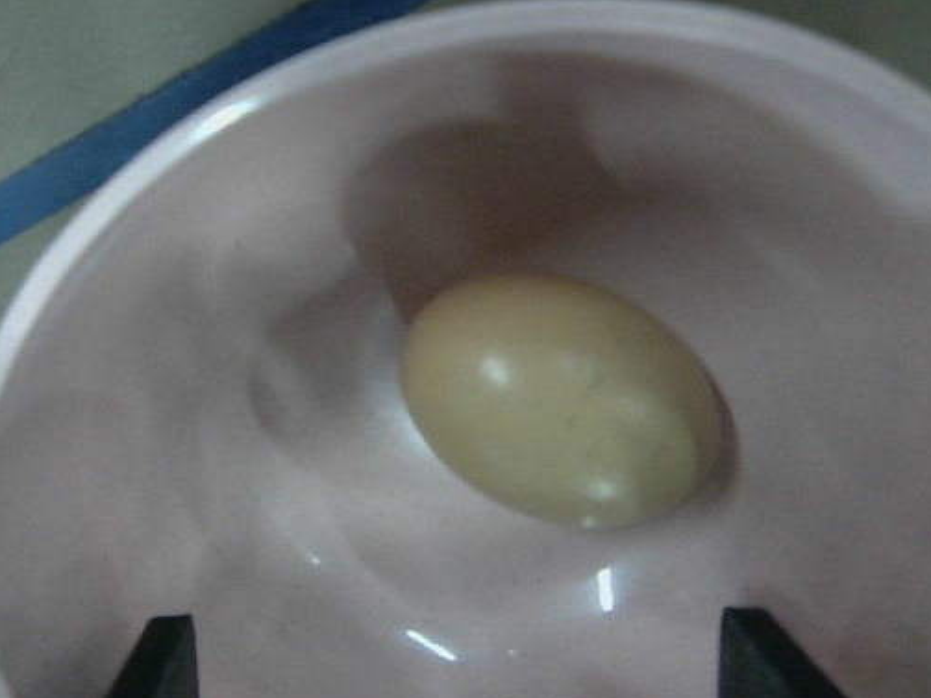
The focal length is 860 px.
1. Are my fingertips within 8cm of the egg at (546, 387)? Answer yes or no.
Yes.
